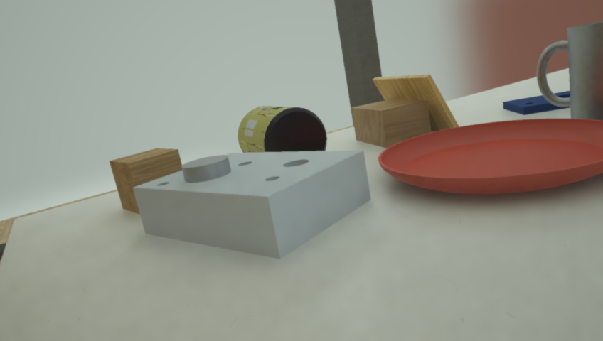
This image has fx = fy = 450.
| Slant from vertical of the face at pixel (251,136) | 17° |
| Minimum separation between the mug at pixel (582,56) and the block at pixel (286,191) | 0.255 m |
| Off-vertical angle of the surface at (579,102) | 0° |
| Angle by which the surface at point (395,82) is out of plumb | 24° |
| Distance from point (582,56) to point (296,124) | 0.291 m |
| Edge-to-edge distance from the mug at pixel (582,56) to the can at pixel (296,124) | 0.249 m |
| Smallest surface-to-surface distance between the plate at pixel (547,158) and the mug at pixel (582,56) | 0.034 m |
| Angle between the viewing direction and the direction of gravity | 77° |
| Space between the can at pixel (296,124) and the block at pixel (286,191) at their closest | 0.031 m |
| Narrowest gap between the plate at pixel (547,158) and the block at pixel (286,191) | 0.019 m |
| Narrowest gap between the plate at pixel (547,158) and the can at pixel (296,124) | 0.078 m |
